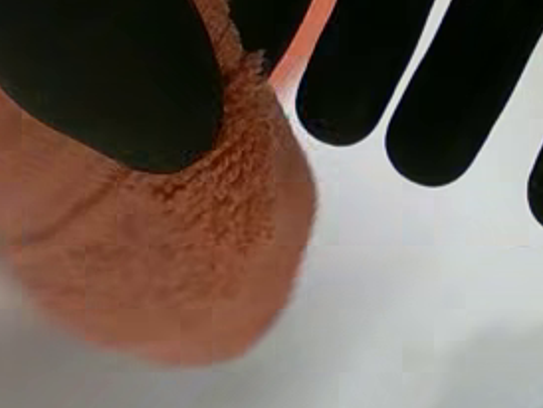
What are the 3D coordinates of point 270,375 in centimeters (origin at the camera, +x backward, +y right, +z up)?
(-28.0, 0.0, -6.1)

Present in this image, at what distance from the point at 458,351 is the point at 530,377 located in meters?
0.049

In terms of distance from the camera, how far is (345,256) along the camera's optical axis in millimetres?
327

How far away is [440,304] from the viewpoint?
1.148ft

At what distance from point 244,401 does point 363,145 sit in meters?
0.148

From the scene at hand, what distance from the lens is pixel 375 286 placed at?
0.330 metres

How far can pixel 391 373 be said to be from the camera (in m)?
0.314

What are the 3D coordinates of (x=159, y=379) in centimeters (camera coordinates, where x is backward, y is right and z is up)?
(-25.5, -3.6, -5.6)

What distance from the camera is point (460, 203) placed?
394 mm

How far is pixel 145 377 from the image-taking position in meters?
0.252

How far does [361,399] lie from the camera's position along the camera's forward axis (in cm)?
29.9

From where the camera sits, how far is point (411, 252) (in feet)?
1.160
